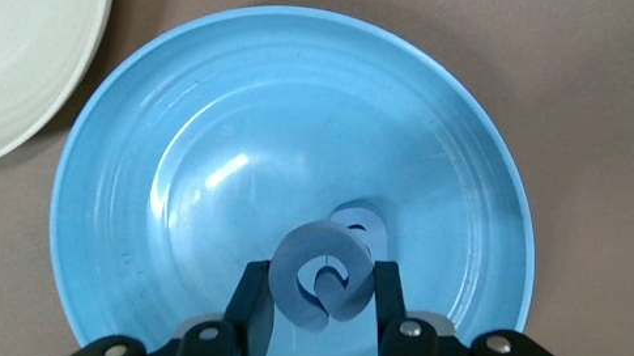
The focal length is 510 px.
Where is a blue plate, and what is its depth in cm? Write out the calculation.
Position in the image: (260, 118)
Edges: (55, 181), (516, 171)
Size in the image = √((516 - 55)² + (181 - 171)²) = 461 px
Actual size ≈ 18.4 cm
Depth = focal length × actual size / size in the image = 510 × 18.4 / 461 = 20.4 cm
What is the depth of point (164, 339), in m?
0.229
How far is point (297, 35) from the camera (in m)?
0.201
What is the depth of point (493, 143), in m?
0.190
